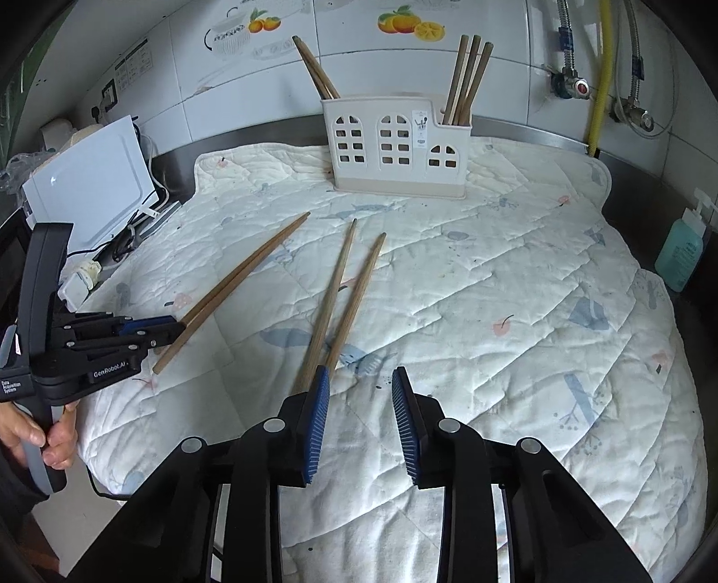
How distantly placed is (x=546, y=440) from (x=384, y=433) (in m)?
0.101

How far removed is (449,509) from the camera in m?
0.048

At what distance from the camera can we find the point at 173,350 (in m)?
0.194

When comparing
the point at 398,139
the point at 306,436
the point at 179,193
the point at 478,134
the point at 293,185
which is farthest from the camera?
the point at 179,193

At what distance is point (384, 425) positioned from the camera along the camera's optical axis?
0.484 feet

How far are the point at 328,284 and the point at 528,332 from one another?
0.169 metres

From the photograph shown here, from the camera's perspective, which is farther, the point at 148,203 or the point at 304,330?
the point at 148,203

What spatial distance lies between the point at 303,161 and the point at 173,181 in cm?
39.3

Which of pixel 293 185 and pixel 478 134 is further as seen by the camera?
pixel 293 185

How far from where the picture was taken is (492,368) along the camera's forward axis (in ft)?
0.539

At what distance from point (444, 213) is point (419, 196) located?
55 mm

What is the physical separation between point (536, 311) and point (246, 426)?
0.760 feet

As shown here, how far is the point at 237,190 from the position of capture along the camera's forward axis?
0.441 m

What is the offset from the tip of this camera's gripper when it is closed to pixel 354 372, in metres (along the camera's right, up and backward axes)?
(-0.004, -0.007, -0.045)

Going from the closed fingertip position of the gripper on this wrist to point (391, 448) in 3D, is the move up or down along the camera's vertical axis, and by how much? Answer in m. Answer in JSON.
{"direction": "down", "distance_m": 0.043}

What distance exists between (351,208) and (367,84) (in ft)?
0.742

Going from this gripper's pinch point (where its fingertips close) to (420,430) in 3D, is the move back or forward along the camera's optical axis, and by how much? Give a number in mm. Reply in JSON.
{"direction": "back", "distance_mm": 51}

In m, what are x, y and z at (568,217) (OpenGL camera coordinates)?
(0.309, 0.129, -0.305)

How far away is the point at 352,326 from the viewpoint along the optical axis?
0.663 ft

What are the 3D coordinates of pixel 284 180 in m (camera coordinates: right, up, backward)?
(-0.130, 0.221, -0.442)

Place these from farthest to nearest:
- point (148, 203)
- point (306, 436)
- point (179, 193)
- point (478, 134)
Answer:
point (179, 193), point (148, 203), point (478, 134), point (306, 436)

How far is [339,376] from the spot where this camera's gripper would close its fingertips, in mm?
47

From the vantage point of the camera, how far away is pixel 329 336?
0.196 meters

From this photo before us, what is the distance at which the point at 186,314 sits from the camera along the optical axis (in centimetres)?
22.4

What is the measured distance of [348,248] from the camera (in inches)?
10.57

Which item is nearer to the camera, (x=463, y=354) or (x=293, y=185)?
(x=463, y=354)

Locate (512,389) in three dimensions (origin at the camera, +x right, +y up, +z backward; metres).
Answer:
(0.098, -0.054, -0.152)
